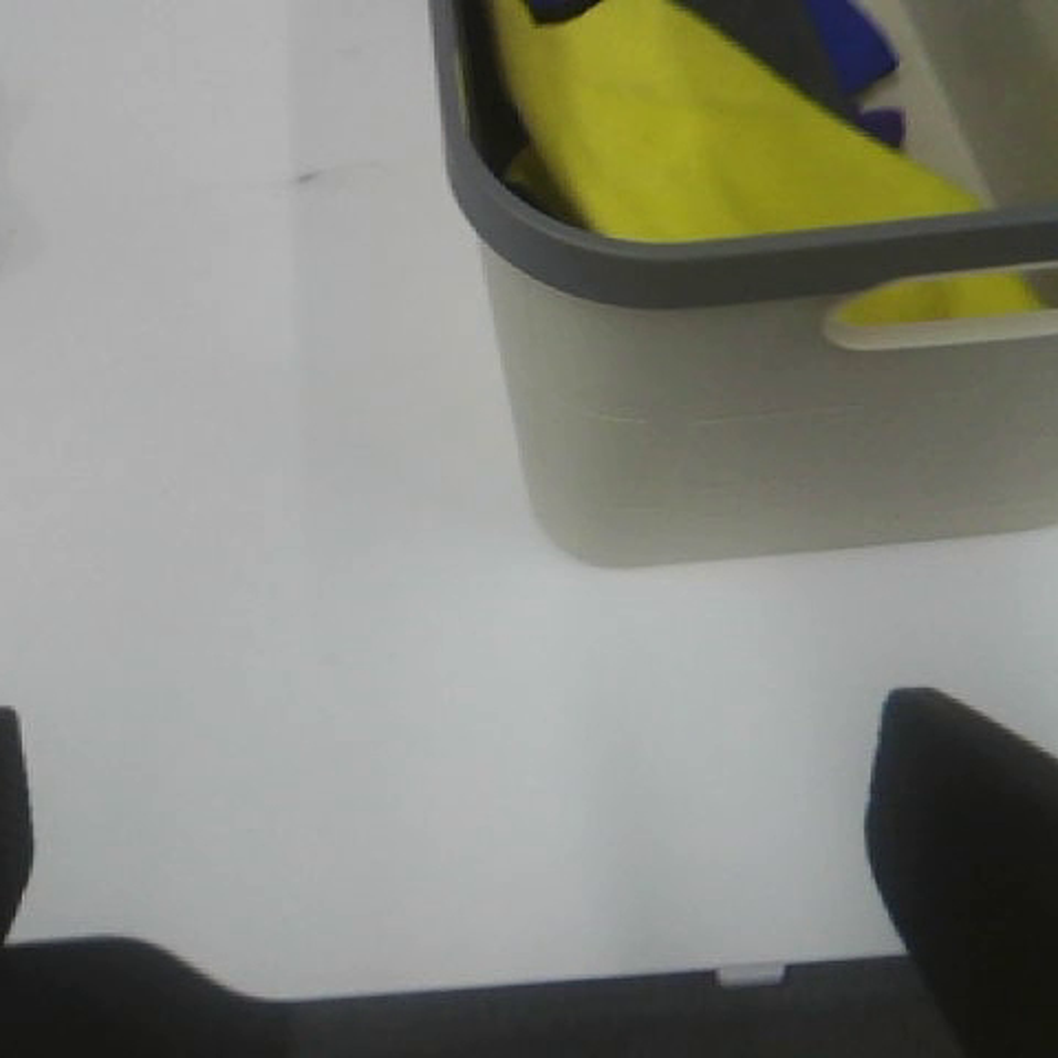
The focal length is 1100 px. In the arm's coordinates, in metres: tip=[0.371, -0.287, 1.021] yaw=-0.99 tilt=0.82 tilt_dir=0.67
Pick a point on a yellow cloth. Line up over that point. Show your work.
Yellow cloth: at (728, 155)
Spot straight below the gripper: (506, 947)
Gap right in the picture ≈ 0.093 m
Gap up in the picture ≈ 0.266 m
Picture right, in the arm's axes = (cos(yaw), sin(yaw)) = (cos(-0.99), sin(-0.99)) = (0.549, -0.836)
Picture up, in the arm's axes = (-sin(yaw), cos(yaw)) = (0.836, 0.549)
Move = gap right * picture right + gap up * picture up = 0.093 * (0.549, -0.836) + 0.266 * (0.836, 0.549) = (0.273, 0.068) m
Target = tip + move = (0.371, -0.287) + (0.273, 0.068) = (0.644, -0.219) m
Distance to move = sqrt(0.273^2 + 0.068^2) = 0.281 m
Lined up before the move (within 0.02 m)? 0.281 >= 0.02, so no
